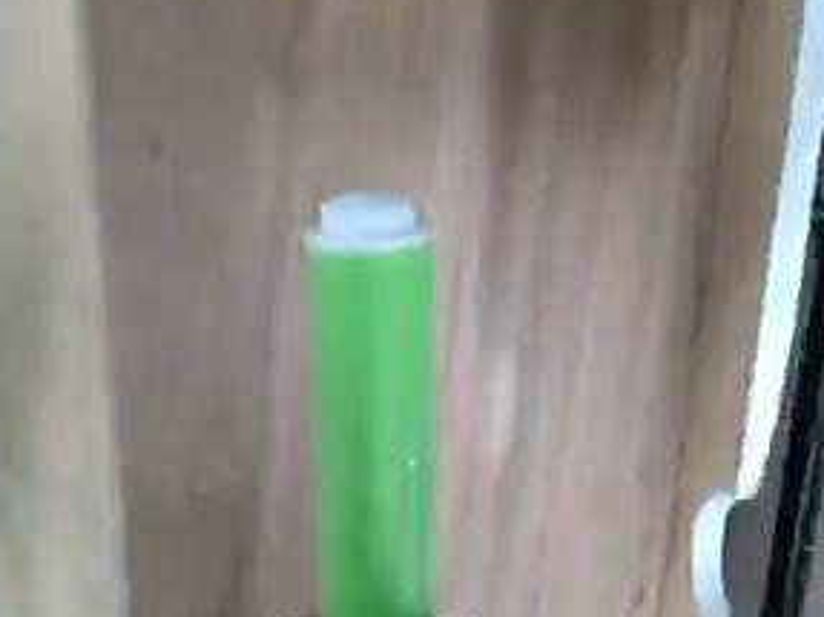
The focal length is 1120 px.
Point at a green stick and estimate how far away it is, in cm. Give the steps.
Location: (368, 248)
Opposite edges: (322, 594), (429, 594)
Size in the image = 429 - 322 = 107 px
Actual size ≈ 1.4 cm
Distance from the camera = focal length × actual size / size in the image = 1120 × 1.4 / 107 = 14.7 cm
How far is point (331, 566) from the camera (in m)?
0.149
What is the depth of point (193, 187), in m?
0.298
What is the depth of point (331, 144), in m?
0.299
